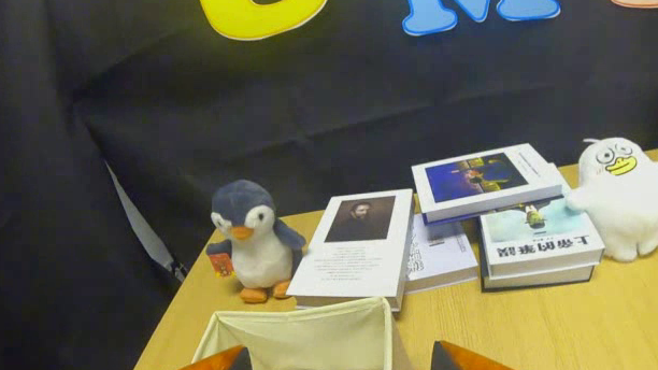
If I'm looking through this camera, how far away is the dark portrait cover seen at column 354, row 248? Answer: 0.532 m.
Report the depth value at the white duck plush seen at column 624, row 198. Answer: 0.366 m.
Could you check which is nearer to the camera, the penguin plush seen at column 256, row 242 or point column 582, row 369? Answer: Point column 582, row 369.
